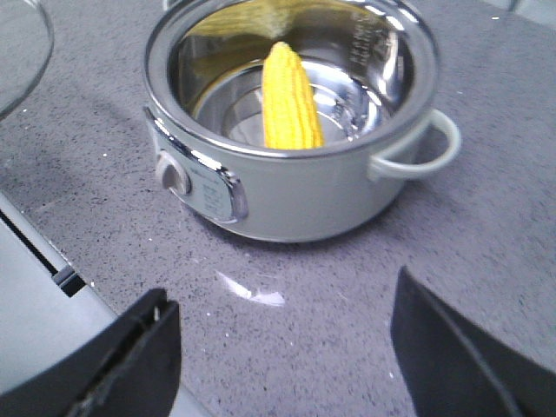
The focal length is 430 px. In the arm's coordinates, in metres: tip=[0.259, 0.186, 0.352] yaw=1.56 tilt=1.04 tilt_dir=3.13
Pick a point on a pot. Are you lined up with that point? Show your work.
Pot: at (295, 195)
Going straight down, the gripper lands: below the image
Error right in the image ≈ 0.008 m
Error up in the image ≈ 0.149 m
Image right, in the arm's axes = (cos(yaw), sin(yaw)) = (cos(1.56), sin(1.56)) = (0.011, 1.000)
Image up, in the arm's axes = (-sin(yaw), cos(yaw)) = (-1.000, 0.011)
Move = error right × image right + error up × image up = 0.008 × (0.011, 1.000) + 0.149 × (-1.000, 0.011) = (-0.149, 0.010) m
Goal = tip + move = (0.259, 0.186) + (-0.149, 0.010) = (0.110, 0.196) m
Length of the move = √((-0.149)² + 0.010²) = 0.149 m
Lined up (within 0.02 m)? 0.149 ≥ 0.02, so no
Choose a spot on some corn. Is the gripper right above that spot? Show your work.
Corn: at (289, 98)
Going straight down, the gripper lands: below the image
Error right in the image ≈ 0.007 m
Error up in the image ≈ 0.256 m
Image right, in the arm's axes = (cos(yaw), sin(yaw)) = (cos(1.56), sin(1.56)) = (0.011, 1.000)
Image up, in the arm's axes = (-sin(yaw), cos(yaw)) = (-1.000, 0.011)
Move = error right × image right + error up × image up = 0.007 × (0.011, 1.000) + 0.256 × (-1.000, 0.011) = (-0.256, 0.010) m
Goal = tip + move = (0.259, 0.186) + (-0.256, 0.010) = (0.003, 0.196) m
Length of the move = √((-0.256)² + 0.010²) = 0.256 m
Lined up (within 0.02 m)? 0.256 ≥ 0.02, so no
